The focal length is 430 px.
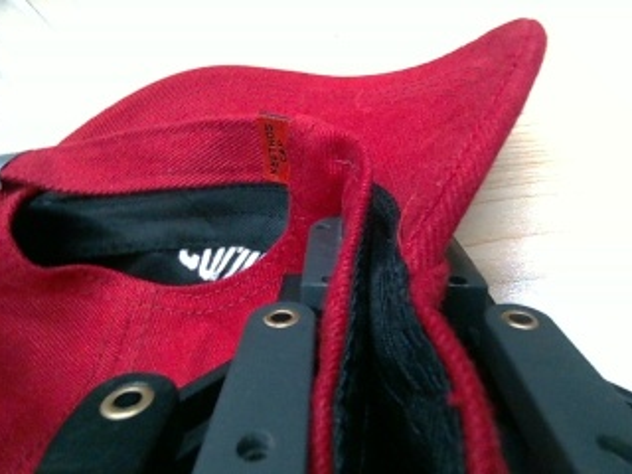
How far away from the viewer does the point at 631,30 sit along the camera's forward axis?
0.580ft

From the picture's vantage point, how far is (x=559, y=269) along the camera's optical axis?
0.412ft

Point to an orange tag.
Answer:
[275, 149]

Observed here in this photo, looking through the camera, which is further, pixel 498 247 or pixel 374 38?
pixel 374 38

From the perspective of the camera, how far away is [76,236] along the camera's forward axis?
0.155m

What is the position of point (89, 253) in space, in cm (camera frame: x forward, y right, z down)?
(15.7, -8.0, 0.6)

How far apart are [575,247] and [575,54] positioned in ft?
0.330

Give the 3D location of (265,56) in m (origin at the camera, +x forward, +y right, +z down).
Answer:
(0.246, -0.028, -0.103)

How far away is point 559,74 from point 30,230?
0.213m

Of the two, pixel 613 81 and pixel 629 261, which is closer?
pixel 629 261

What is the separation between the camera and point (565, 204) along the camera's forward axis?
13.7cm

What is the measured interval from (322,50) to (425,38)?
55 millimetres

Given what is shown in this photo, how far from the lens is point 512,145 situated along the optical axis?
0.158 m

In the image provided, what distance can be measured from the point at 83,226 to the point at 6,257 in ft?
0.082

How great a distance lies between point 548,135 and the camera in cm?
15.6

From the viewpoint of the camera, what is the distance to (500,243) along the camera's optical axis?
0.136m

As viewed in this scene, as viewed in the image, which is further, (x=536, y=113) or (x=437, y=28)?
(x=437, y=28)

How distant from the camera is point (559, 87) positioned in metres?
0.168
